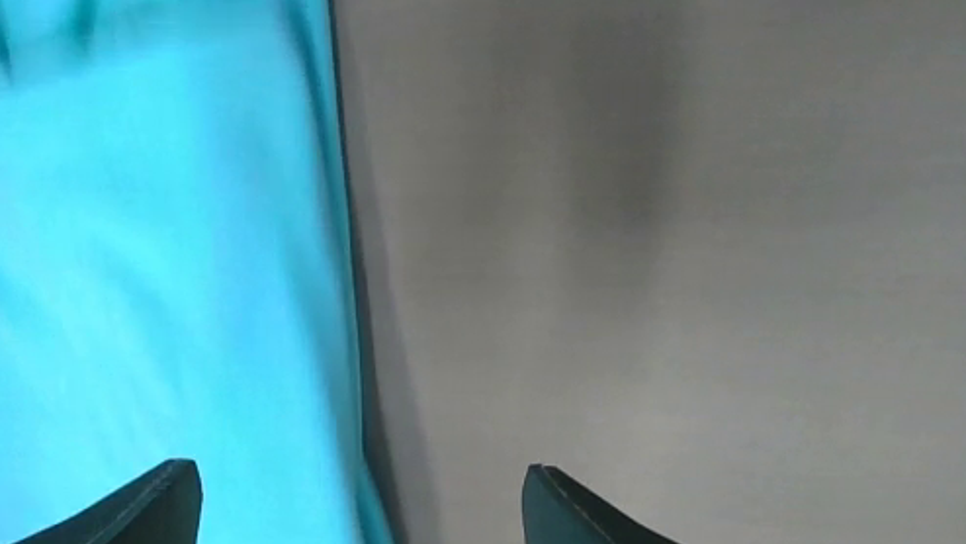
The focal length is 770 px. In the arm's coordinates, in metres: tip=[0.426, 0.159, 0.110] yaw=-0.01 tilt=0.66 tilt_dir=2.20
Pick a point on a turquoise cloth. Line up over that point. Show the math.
Turquoise cloth: at (83, 104)
Where the gripper would land: (491, 345)
Gap right in the image ≈ -0.130 m
Gap up in the image ≈ 0.066 m
Image right, in the arm's axes = (cos(yaw), sin(yaw)) = (cos(-0.01), sin(-0.01)) = (1.000, -0.010)
Image up, in the arm's axes = (-sin(yaw), cos(yaw)) = (0.010, 1.000)
Move = gap right × image right + gap up × image up = -0.130 × (1.000, -0.010) + 0.066 × (0.010, 1.000) = (-0.129, 0.067) m
Goal = tip + move = (0.426, 0.159) + (-0.129, 0.067) = (0.297, 0.226) m
Length of the move = √((-0.129)² + 0.067²) = 0.145 m
Lined up to begin with (within 0.02 m)? 0.145 ≥ 0.02, so no
